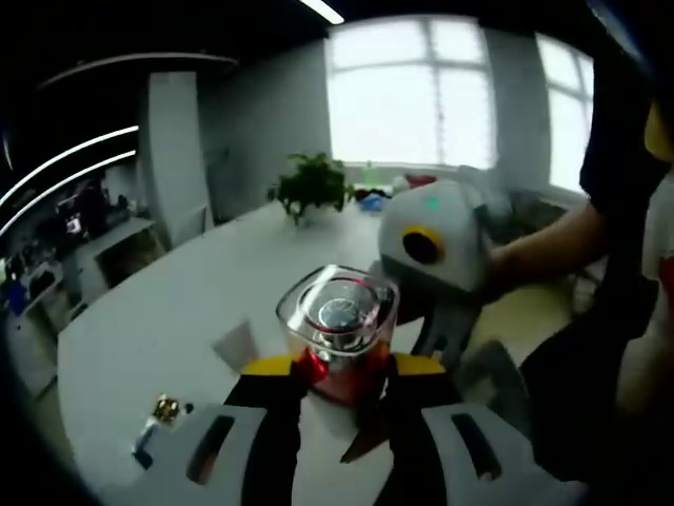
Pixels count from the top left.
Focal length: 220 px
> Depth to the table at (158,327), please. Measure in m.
Its depth is about 0.446 m.
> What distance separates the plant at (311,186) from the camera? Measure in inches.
Estimated at 36.0 in.
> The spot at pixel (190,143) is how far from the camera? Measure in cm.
214.8 cm.
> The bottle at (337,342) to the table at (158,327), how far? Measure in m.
That's roughly 0.666 m.
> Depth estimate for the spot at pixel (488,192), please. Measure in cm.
The spot at pixel (488,192) sits about 10.7 cm away.
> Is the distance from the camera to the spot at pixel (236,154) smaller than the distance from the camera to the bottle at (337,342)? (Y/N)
N
